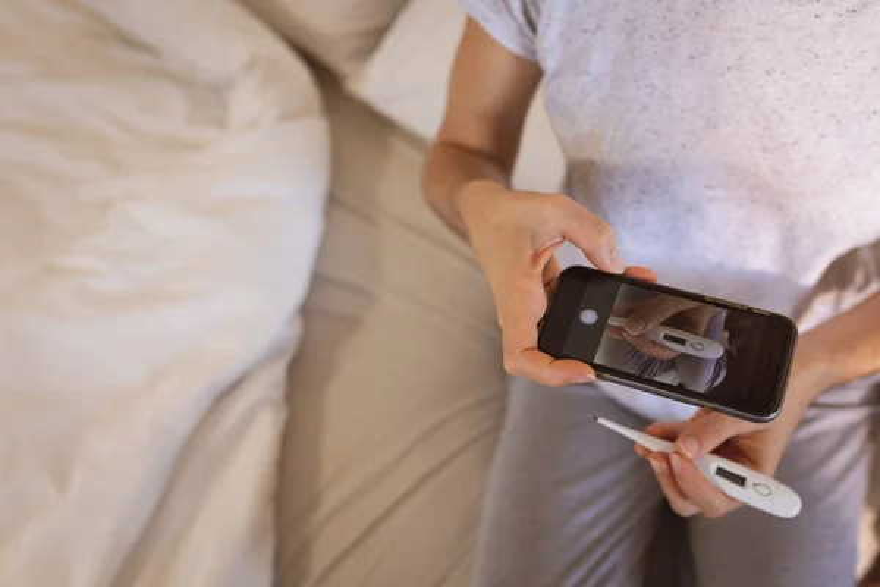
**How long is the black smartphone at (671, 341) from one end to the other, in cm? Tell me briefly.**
Around 13.2 centimetres long.

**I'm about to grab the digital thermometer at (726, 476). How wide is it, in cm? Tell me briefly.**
1.7 centimetres wide.

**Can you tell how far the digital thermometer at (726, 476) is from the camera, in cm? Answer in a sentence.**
The camera is 66.8 centimetres from the digital thermometer at (726, 476).

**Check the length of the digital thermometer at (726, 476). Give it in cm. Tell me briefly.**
About 12.6 centimetres, I think.

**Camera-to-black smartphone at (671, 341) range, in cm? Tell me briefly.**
Depth: 63.4 centimetres.

